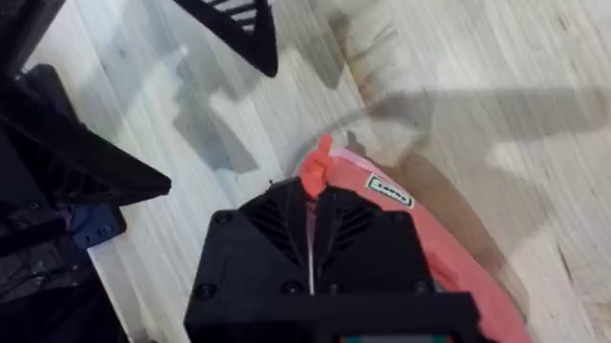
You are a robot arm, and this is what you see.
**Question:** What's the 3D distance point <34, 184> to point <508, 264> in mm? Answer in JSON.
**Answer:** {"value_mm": 319}

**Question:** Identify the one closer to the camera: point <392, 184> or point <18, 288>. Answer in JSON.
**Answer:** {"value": "point <392, 184>"}

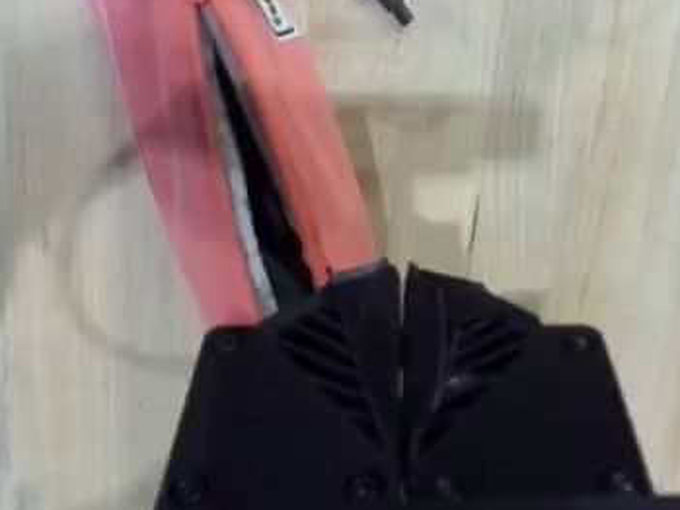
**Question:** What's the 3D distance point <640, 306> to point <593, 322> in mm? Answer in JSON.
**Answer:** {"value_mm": 27}

